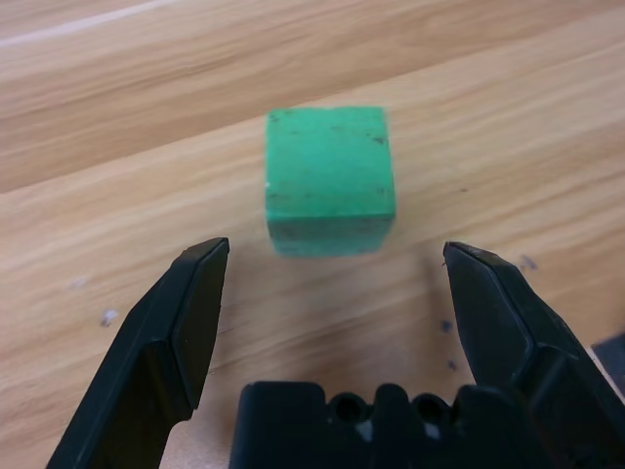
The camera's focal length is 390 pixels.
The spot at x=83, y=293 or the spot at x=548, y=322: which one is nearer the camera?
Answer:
spot at x=548, y=322
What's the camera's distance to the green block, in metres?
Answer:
0.116
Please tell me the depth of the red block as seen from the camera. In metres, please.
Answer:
not in view
